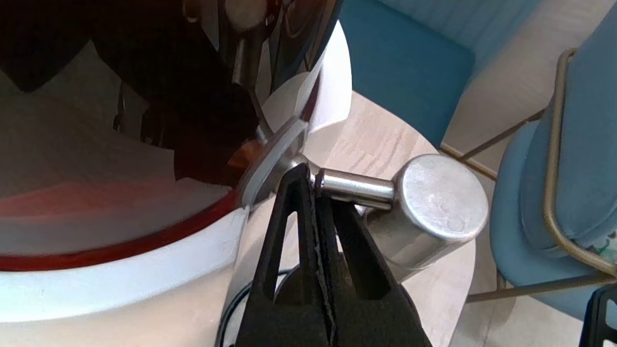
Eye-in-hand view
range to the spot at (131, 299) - 107 mm
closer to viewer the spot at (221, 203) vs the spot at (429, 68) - the spot at (221, 203)
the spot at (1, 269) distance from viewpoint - 103 mm
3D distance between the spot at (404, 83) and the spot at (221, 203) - 946 mm
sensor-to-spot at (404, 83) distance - 1013 mm
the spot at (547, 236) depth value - 743 mm
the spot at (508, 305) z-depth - 1271 mm
